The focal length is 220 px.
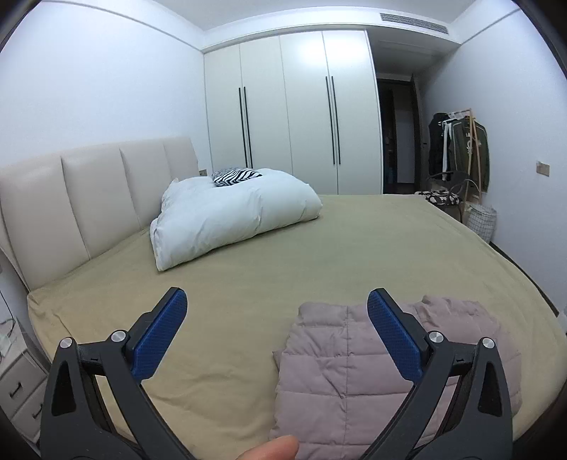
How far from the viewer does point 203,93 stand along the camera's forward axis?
81.57 inches

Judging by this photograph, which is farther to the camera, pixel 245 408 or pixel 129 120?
pixel 129 120

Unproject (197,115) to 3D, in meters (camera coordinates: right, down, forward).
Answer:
(-0.881, -1.225, 2.029)

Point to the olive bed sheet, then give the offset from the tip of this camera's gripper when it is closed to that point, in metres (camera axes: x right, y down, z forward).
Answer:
[284, 255], offset (0.019, 0.069, 0.689)

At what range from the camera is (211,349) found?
1.374 feet

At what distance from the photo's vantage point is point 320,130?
2.035 m

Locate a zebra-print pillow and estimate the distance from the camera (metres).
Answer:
(236, 176), 1.069 metres

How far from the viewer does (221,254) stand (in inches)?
33.75

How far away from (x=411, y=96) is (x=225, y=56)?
3002 mm

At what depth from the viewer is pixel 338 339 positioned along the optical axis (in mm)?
356

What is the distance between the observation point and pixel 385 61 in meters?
2.406

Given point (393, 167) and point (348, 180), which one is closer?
point (348, 180)

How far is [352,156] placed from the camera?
2079 millimetres

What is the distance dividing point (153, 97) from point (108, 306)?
167.9cm

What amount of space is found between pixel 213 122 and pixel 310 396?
8.250 ft

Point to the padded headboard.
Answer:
[89,198]

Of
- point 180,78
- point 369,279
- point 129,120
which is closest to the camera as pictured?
point 369,279

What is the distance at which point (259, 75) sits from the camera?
6.210 feet

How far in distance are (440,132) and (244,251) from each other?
2598 mm

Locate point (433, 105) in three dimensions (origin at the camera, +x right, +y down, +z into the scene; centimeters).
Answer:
(234.8, -186.4, 230.7)
